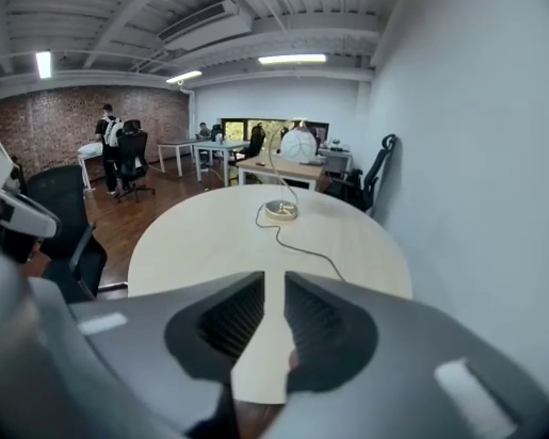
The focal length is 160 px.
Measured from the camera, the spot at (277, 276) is 43.4cm away.
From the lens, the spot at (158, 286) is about 35.7cm away.
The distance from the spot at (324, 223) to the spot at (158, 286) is 62.4cm.
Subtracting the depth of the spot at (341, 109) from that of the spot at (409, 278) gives -269.0cm.
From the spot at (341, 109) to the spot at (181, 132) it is 516.0cm.
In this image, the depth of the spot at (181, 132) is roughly 471.3cm.
